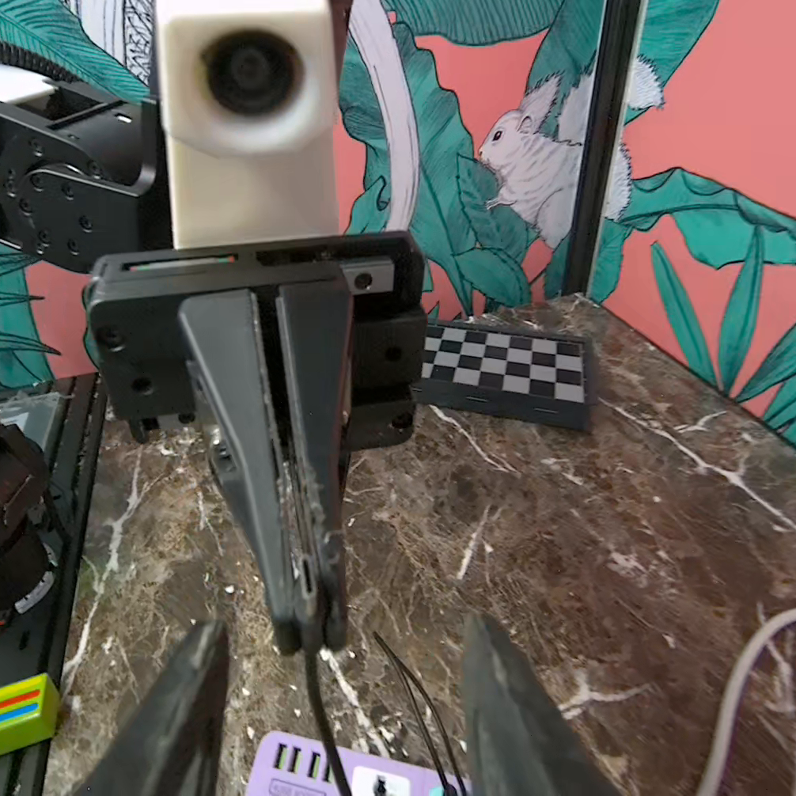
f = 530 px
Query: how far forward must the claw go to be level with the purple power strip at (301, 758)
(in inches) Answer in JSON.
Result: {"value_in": 4.7}
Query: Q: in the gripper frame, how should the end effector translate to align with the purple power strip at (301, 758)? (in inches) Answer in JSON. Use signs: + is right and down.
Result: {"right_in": -1.0, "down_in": 10.7}
